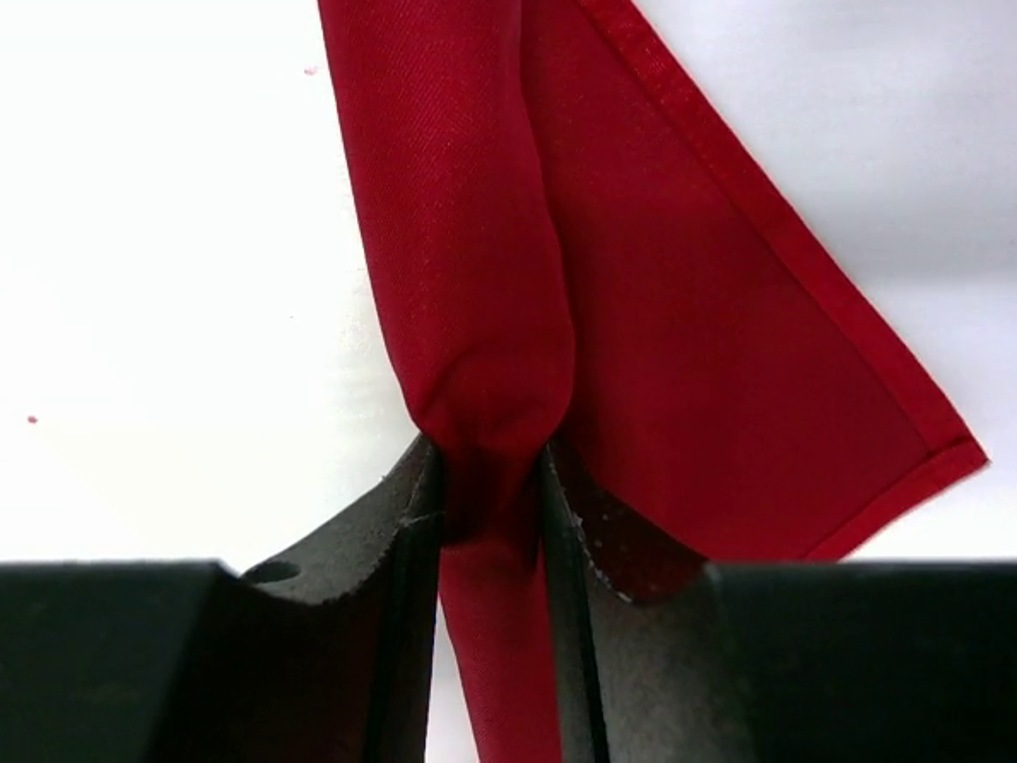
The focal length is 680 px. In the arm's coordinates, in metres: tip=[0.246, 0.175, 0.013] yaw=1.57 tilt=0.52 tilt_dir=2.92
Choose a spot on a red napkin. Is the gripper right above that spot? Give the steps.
Red napkin: pixel (469, 250)
Spot straight below the gripper: (487, 444)
Offset right in the image: about -0.003 m
Offset up in the image: about 0.045 m
Image right, in the arm's axes = (cos(yaw), sin(yaw)) = (cos(1.57), sin(1.57)) = (0.001, 1.000)
Image up, in the arm's axes = (-sin(yaw), cos(yaw)) = (-1.000, 0.001)
Move = offset right * image right + offset up * image up = -0.003 * (0.001, 1.000) + 0.045 * (-1.000, 0.001) = (-0.045, -0.003) m
Target = tip + move = (0.246, 0.175) + (-0.045, -0.003) = (0.201, 0.172) m
Distance to move = sqrt((-0.045)^2 + (-0.003)^2) = 0.045 m
Lined up (within 0.02 m)? 0.045 >= 0.02, so no
